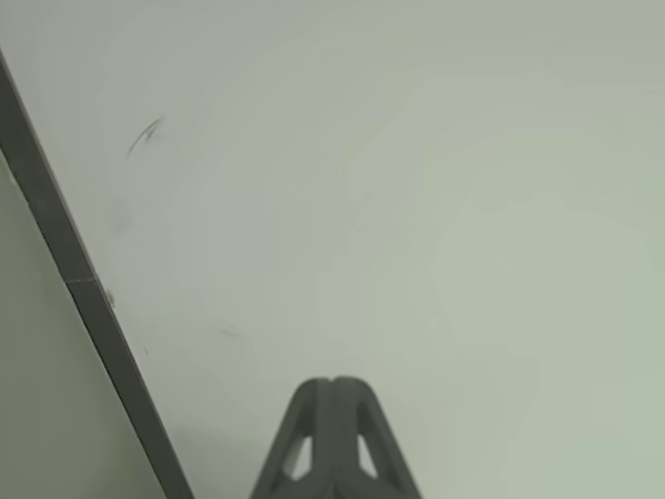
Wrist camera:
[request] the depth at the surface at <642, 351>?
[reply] 28.0 inches
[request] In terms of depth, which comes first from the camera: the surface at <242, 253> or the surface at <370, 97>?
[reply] the surface at <370, 97>
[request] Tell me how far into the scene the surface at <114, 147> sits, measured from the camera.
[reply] 27.1 inches
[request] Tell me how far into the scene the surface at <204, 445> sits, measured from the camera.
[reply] 34.6 inches
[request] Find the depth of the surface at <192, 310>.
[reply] 30.5 inches
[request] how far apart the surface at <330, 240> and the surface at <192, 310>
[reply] 7.9 inches
